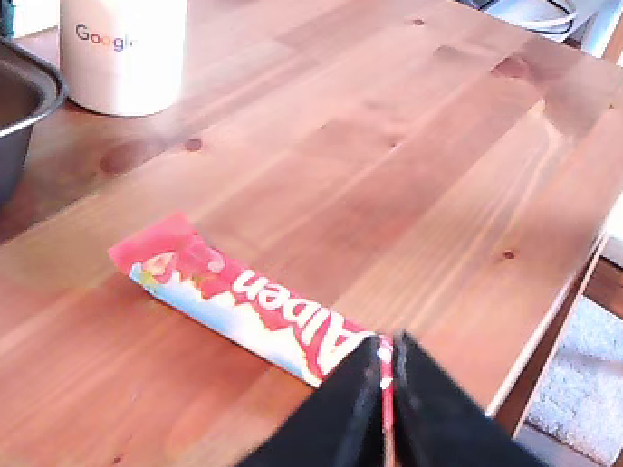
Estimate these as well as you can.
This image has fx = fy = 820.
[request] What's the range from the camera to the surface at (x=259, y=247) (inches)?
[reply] The surface at (x=259, y=247) sits about 16.7 inches away.
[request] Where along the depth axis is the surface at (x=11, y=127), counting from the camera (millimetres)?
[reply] About 361 millimetres.
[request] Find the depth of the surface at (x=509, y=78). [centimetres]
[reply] It's roughly 63.5 centimetres from the lens.
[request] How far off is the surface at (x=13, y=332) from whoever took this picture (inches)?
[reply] I'd say 14.1 inches.
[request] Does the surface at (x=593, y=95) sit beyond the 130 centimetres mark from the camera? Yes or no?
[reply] no
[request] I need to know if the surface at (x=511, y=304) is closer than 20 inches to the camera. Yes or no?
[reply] yes
